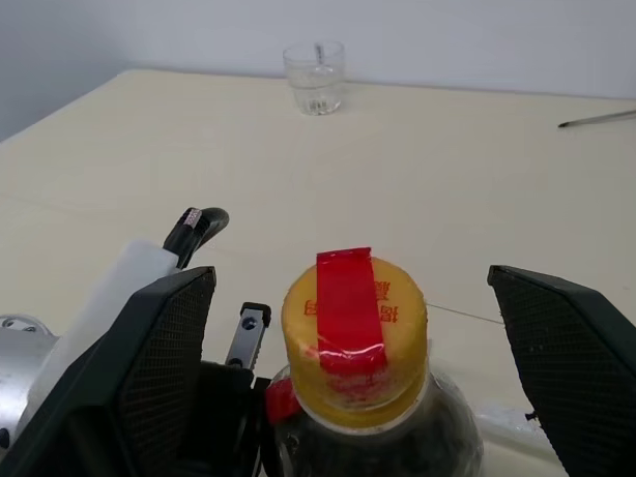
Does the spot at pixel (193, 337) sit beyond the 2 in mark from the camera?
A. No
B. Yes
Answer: B.
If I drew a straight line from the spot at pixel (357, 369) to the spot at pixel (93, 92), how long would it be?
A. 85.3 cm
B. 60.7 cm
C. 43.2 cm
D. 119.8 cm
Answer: A.
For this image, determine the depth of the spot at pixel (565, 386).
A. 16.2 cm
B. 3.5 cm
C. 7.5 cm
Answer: C.
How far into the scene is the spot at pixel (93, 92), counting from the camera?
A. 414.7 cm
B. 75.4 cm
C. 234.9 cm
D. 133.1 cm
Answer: B.
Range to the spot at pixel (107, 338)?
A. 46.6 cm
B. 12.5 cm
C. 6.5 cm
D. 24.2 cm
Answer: C.
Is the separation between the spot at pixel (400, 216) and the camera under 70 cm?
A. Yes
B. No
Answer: A.
